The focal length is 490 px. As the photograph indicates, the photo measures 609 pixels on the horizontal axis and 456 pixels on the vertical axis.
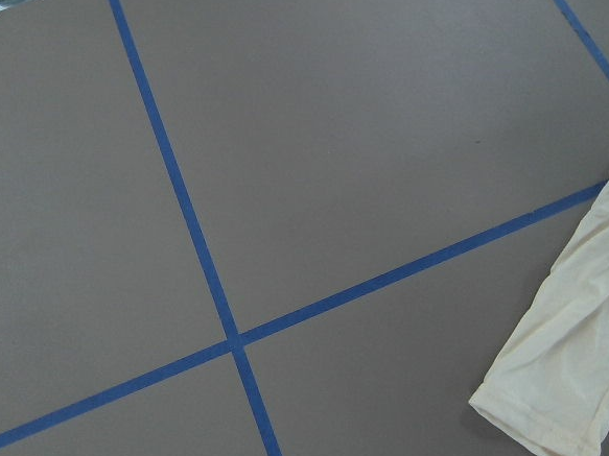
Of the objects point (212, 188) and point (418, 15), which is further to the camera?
point (418, 15)

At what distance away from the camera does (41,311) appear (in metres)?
0.404

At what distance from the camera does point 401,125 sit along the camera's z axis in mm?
437

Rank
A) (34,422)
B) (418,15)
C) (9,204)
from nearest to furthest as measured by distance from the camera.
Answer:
1. (34,422)
2. (9,204)
3. (418,15)

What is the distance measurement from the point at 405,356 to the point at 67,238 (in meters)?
0.301

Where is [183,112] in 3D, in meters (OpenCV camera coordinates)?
(-0.112, -0.107, 0.452)

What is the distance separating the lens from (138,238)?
41.9 centimetres

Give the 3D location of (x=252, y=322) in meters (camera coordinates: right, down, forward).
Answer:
(-0.042, 0.077, 0.393)

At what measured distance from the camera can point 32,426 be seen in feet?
1.240

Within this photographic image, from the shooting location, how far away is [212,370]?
38.3 cm

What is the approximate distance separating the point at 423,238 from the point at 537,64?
203 millimetres

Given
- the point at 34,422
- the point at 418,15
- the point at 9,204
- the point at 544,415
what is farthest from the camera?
the point at 418,15

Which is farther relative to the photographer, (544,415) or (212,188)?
(212,188)

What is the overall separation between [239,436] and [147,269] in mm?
154

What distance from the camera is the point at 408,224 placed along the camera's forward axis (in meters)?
0.410

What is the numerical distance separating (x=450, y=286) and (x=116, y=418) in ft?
0.929

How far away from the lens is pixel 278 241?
411 mm

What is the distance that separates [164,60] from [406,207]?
270 millimetres

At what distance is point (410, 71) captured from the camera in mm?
452

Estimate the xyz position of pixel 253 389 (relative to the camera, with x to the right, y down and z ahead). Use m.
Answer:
(-0.040, 0.126, 0.377)

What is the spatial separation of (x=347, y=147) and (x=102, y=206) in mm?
221

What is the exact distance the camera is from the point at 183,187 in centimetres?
43.0
